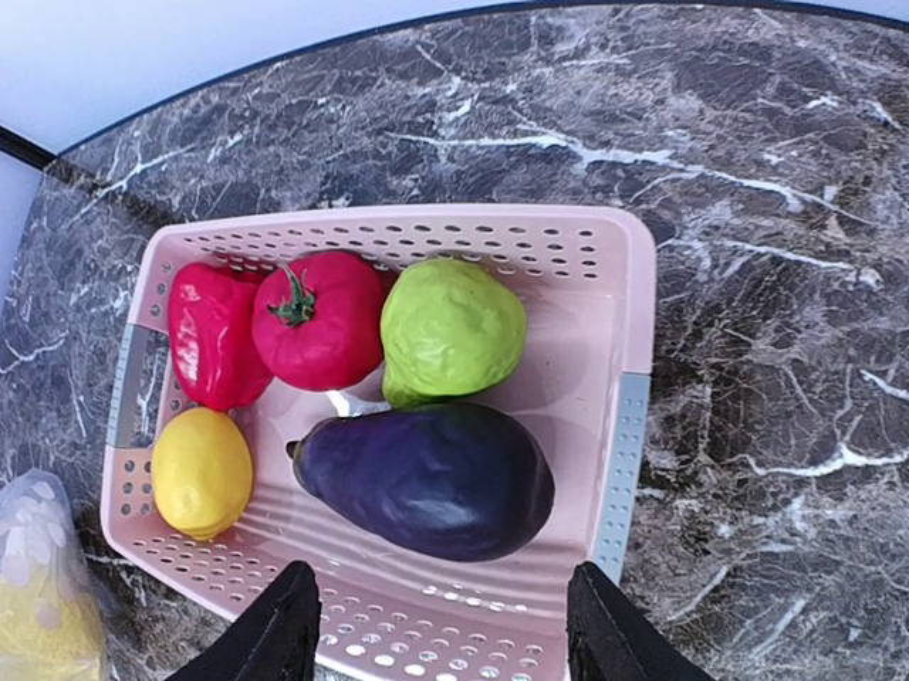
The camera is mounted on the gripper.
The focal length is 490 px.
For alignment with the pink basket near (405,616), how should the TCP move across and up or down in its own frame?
left: 0.8 in / down: 5.9 in
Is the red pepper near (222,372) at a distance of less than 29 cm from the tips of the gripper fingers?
yes
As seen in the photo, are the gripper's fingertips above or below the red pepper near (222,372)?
below
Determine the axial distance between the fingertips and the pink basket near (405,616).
3.4 in
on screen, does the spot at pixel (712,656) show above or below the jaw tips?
below
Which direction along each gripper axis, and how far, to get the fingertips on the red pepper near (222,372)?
left: 5.2 in / down: 1.8 in / forward: 6.8 in
